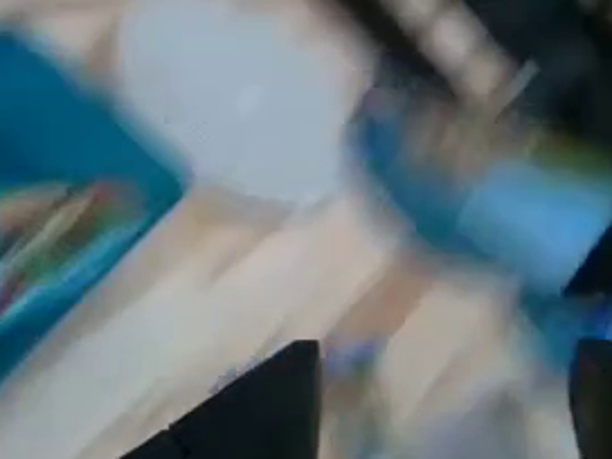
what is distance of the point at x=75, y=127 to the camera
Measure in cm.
41.0 cm
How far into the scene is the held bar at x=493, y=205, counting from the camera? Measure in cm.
15.1 cm
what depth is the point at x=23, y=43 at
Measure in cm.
39.1 cm
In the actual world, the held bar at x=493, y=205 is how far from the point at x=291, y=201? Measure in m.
0.371 m
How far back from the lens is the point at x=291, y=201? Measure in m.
0.519 m
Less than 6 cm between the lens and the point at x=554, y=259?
nope
